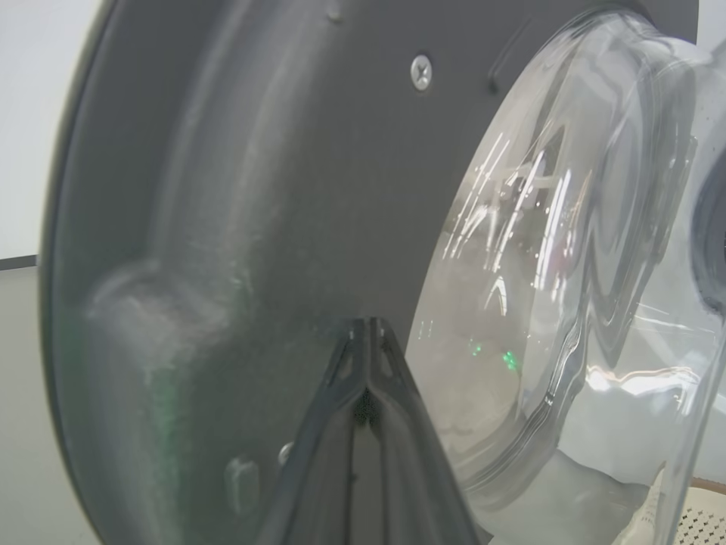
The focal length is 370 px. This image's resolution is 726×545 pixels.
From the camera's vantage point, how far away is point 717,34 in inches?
10.70

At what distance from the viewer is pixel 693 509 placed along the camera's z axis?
1.413 ft

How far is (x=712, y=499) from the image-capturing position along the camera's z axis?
0.414 metres

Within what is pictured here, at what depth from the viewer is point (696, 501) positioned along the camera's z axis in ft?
1.391

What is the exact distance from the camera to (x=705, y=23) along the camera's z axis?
10.75 inches
